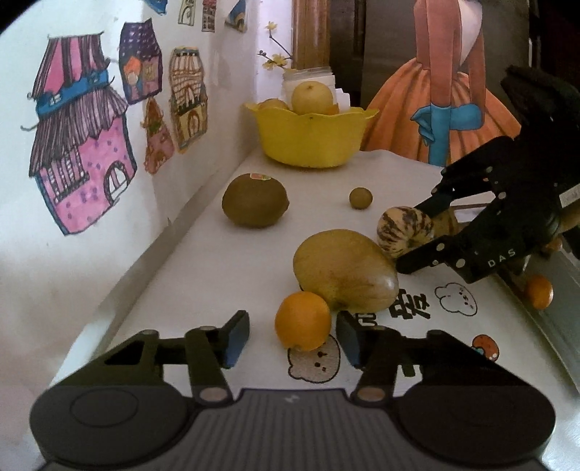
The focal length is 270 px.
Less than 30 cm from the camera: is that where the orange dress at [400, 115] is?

no

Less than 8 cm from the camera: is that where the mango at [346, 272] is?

no

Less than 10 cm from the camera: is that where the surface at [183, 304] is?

no

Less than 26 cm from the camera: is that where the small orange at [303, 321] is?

yes

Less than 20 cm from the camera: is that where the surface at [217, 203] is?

no

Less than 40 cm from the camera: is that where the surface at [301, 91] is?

yes

